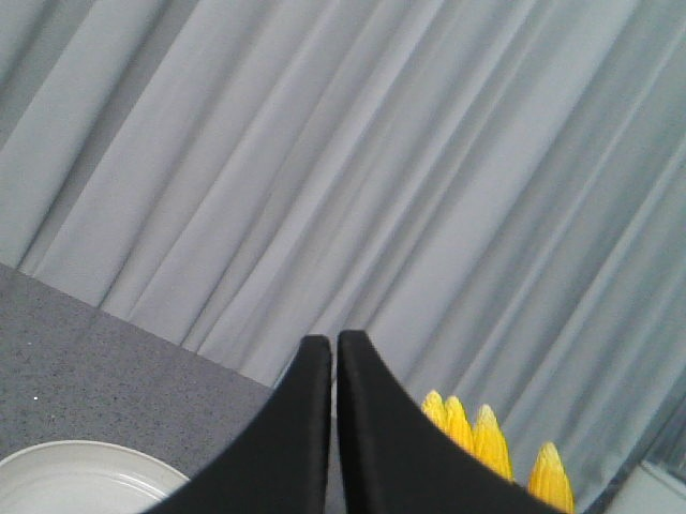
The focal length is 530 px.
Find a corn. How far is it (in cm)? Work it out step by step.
Pixel: (491, 452)
Endpoints: (474, 447), (505, 441)
Apparent span = √((505 − 474)² + (447 − 441)²) = 32 px
True span ≈ 3.5 cm
Depth = focal length × true span ÷ apparent span = 530 × 3.5 ÷ 32 = 58.0 cm
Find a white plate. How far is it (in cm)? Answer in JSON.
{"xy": [60, 477], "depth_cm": 40.5}
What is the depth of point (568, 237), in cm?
89.1
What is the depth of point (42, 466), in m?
0.397
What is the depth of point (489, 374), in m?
0.918
